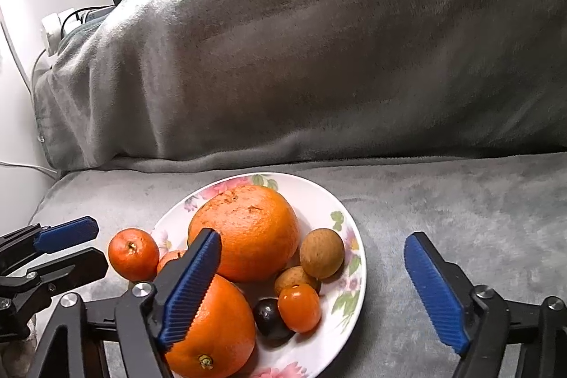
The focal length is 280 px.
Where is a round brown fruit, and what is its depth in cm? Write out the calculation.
Location: (322, 249)
Endpoints: (299, 254), (343, 254)
Span in pixels = 343 - 299 = 44 px
Real span ≈ 2.5 cm
Depth = focal length × real span / span in pixels = 280 × 2.5 / 44 = 15.9 cm
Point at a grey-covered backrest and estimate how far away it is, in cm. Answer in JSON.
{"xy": [388, 43], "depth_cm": 18.6}
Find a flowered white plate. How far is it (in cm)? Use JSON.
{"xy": [275, 373], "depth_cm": 11.7}
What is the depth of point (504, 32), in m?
0.15
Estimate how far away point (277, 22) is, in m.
0.19
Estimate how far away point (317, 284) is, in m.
0.16
